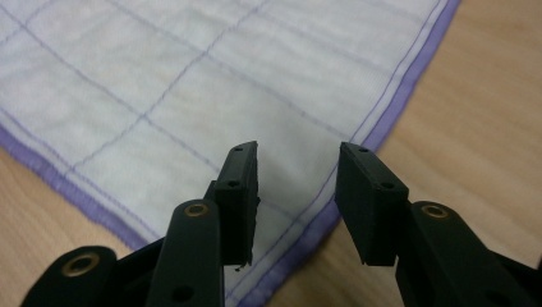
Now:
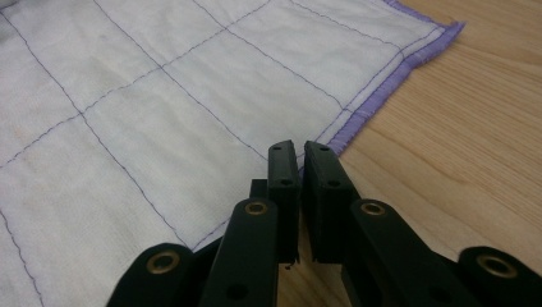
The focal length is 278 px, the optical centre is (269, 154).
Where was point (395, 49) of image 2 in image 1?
out of view
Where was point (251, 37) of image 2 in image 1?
out of view
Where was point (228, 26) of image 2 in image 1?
out of view
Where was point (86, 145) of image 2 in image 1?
[59, 80]
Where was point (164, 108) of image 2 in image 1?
[128, 47]
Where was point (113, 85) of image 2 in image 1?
[81, 30]
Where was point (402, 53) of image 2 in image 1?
out of view
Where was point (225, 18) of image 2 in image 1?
out of view
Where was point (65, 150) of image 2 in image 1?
[41, 85]
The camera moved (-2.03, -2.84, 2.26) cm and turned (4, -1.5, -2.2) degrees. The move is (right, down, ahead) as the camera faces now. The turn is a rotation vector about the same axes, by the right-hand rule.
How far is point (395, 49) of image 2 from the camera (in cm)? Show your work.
Same point in image 1: out of view, so can't triangulate
Estimated depth ~ 14.9 cm
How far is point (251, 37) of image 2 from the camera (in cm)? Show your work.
Same point in image 1: out of view, so can't triangulate
Estimated depth ~ 15.8 cm
